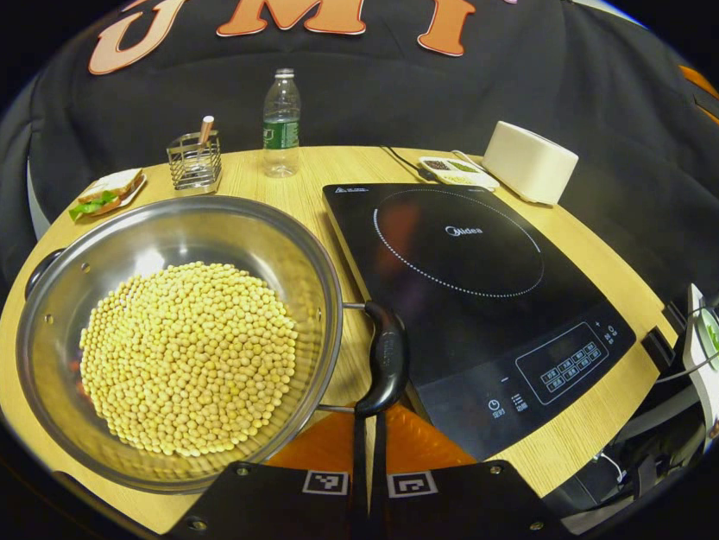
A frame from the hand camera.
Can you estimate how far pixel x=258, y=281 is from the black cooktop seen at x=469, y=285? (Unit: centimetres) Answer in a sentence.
distance from the black cooktop seen at x=469, y=285 to pixel x=258, y=281 is roughly 18.9 cm
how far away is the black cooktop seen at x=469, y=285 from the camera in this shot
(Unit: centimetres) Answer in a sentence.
The depth of the black cooktop seen at x=469, y=285 is 22.5 cm.
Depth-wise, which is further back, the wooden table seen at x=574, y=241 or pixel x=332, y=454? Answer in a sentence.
Of the pair the wooden table seen at x=574, y=241 and pixel x=332, y=454, the one farther out is the wooden table seen at x=574, y=241.
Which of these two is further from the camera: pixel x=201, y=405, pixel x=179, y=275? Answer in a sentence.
Seen from the camera, of pixel x=201, y=405 and pixel x=179, y=275 the further one is pixel x=179, y=275.
